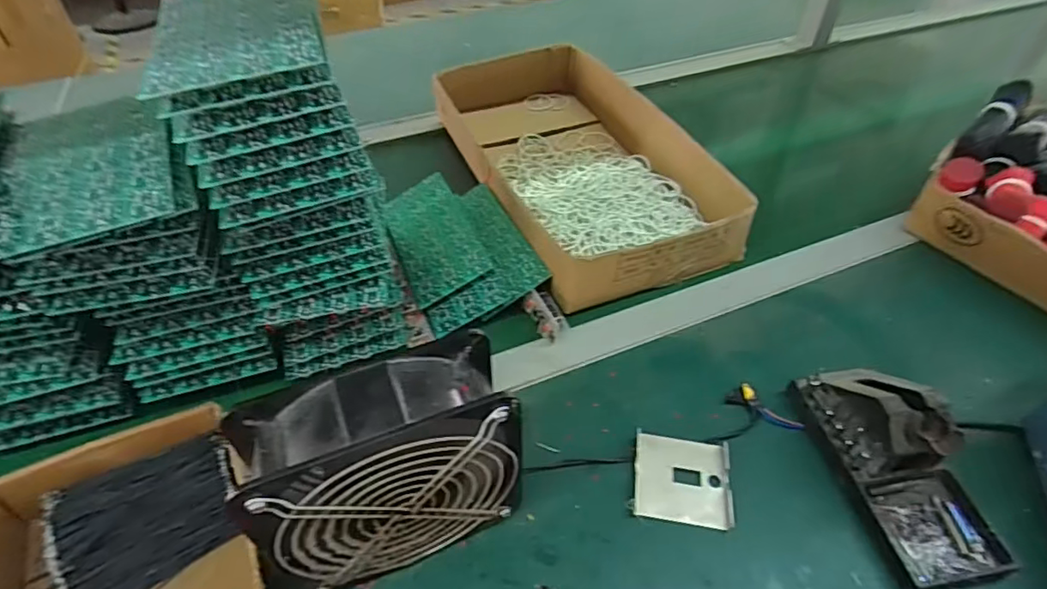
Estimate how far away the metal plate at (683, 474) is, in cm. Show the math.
Edges: (634, 480), (730, 480)
Physical size ≈ 7.1 cm
Size in the image = 730 - 634 = 96 px
Focal length ≈ 560 px
Distance from the camera = focal length × physical size / size in the image = 560 × 7.1 / 96 = 41.4 cm
